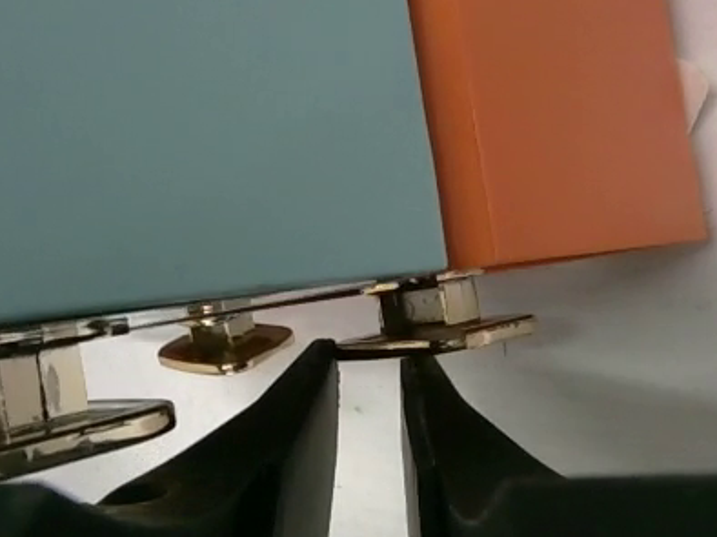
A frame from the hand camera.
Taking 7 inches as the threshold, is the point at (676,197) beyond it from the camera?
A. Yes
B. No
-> B.
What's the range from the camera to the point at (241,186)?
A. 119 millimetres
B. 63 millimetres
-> B.
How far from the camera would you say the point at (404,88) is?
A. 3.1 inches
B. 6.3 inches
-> A.
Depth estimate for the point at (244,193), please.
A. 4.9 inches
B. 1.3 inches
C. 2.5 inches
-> C.
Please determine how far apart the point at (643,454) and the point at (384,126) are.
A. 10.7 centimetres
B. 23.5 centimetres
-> A.
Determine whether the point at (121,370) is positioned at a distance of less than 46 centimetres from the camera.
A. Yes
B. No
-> A.
